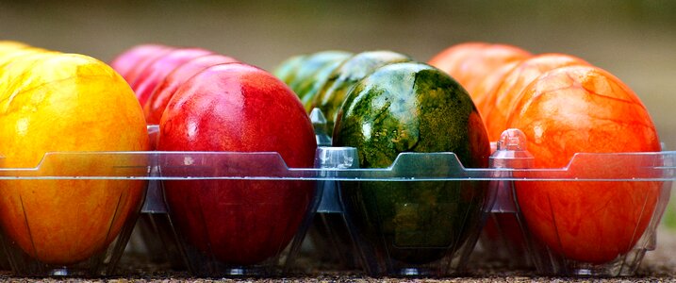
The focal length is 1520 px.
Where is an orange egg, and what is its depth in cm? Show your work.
Pixel: (569, 132)
Edge pixels: (573, 66), (598, 262)
Size in the image = √((598 − 573)² + (262 − 66)²) = 198 px
True size ≈ 5.6 cm
Distance = focal length × true size ÷ size in the image = 1520 × 5.6 ÷ 198 = 43.0 cm
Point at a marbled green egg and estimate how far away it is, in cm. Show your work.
Pixel: (412, 128)
Edge pixels: (401, 64), (425, 262)
Size in the image = √((425 − 401)² + (262 − 64)²) = 199 px
True size ≈ 5.5 cm
Distance = focal length × true size ÷ size in the image = 1520 × 5.5 ÷ 199 = 42.0 cm
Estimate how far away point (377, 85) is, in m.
0.428
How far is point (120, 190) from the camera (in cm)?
42.0
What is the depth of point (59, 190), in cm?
41.3
